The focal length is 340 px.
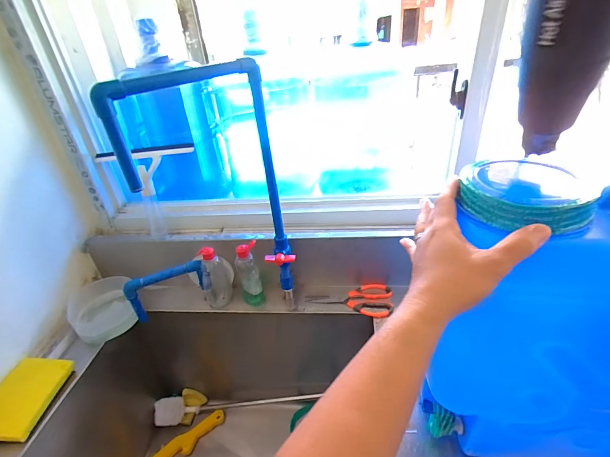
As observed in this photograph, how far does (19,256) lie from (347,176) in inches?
31.73

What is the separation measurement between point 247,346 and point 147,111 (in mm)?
790

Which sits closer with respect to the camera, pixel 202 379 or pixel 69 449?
pixel 69 449

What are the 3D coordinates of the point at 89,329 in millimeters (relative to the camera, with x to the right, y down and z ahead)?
(-484, 227, 753)

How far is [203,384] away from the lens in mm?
1028

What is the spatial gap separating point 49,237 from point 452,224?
2.954ft

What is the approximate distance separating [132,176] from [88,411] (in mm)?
535

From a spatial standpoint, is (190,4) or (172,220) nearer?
(172,220)

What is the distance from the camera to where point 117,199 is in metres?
0.90

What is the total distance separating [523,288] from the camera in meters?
0.34

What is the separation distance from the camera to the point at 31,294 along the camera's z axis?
748 mm

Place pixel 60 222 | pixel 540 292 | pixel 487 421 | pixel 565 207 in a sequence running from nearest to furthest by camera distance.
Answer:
pixel 565 207, pixel 540 292, pixel 487 421, pixel 60 222

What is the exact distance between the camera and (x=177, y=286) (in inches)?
34.75

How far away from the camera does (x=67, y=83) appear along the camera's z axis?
0.74m

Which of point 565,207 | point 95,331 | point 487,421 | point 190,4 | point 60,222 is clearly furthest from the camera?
point 190,4

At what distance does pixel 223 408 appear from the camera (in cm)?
96.8

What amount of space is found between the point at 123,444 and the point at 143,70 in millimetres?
928

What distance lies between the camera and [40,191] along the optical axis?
787 millimetres

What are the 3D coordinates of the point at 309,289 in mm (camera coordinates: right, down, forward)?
(12, 161, 881)

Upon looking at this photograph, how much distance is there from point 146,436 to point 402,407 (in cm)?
88.2

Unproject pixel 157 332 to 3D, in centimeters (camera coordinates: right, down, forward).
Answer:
(-38.5, 27.1, 87.5)

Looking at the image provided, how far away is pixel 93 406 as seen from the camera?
0.70 metres

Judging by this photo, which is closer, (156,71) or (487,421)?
(487,421)
